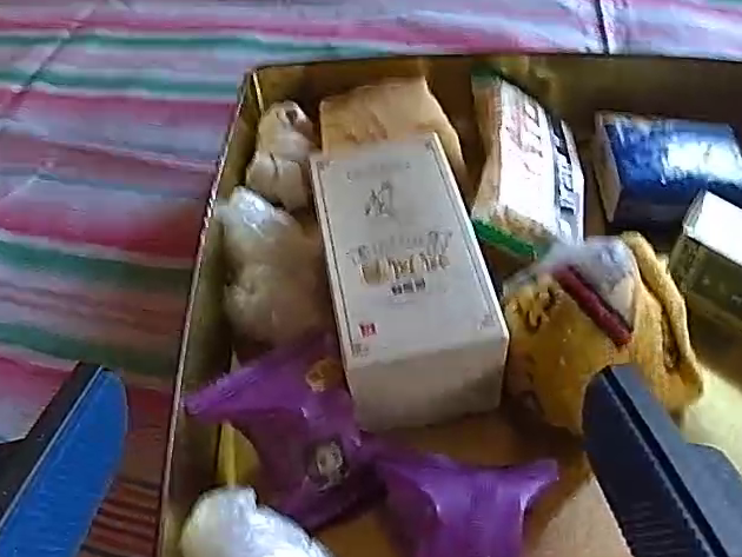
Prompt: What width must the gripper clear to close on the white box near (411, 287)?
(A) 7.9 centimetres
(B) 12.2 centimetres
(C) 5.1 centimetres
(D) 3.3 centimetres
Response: C

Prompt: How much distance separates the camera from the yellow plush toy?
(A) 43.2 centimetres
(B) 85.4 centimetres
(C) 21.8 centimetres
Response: C

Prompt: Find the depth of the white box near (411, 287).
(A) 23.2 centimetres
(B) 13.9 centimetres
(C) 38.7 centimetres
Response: A

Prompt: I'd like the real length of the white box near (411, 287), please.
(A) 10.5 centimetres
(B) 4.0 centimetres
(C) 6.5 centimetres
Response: A

